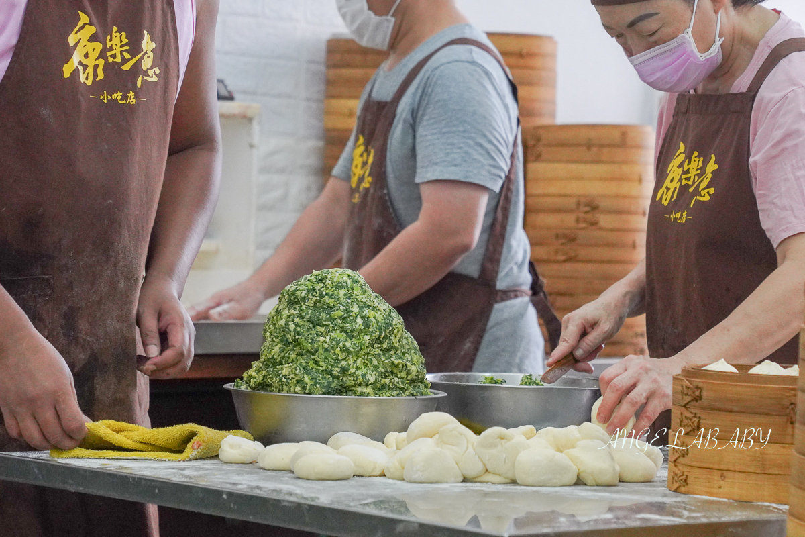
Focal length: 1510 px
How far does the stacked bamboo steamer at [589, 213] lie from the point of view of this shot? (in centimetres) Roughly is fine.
Approx. 432 cm
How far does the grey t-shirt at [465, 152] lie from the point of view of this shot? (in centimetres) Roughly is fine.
Approx. 329 cm
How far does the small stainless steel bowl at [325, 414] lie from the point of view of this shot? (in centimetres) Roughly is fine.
Approx. 220 cm
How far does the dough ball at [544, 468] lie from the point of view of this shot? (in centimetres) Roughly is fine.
Approx. 203 cm
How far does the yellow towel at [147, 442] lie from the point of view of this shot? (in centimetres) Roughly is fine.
Approx. 220 cm
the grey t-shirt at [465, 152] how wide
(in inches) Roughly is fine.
Approx. 17 in
